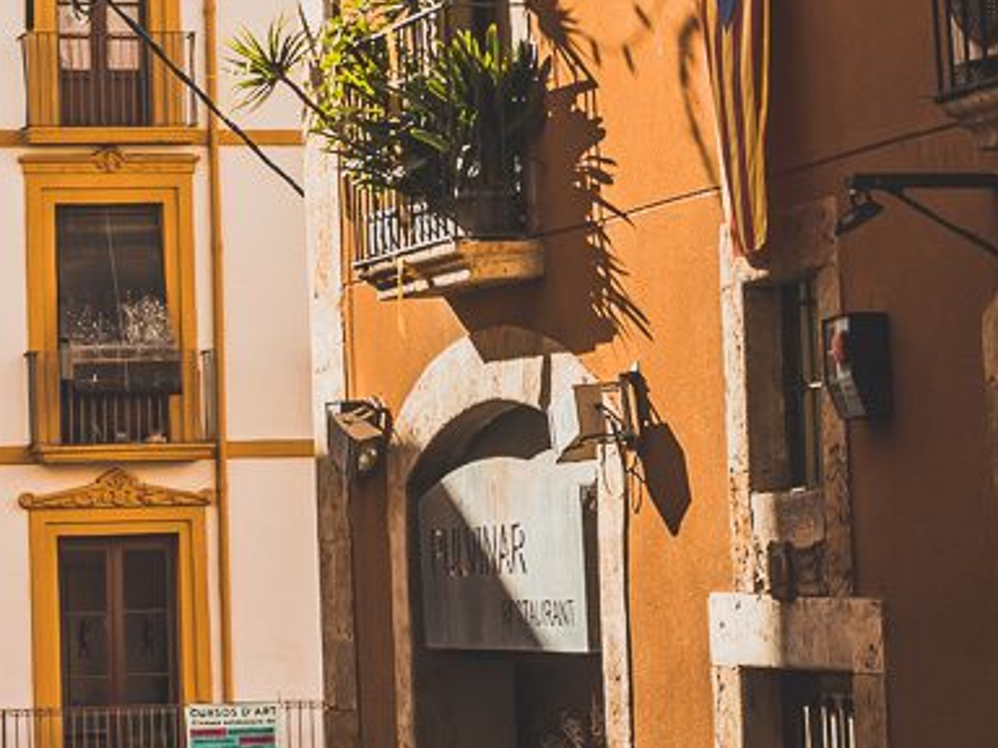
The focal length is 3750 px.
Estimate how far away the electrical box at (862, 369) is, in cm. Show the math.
Endpoints: (856, 310), (860, 423)
True size ~ 38.9 cm
Size in the image = sqrt((860 - 856)**2 + (423 - 310)**2) = 113 px
Depth = focal length * true size / size in the image = 3750 * 38.9 / 113 = 1290.9 cm
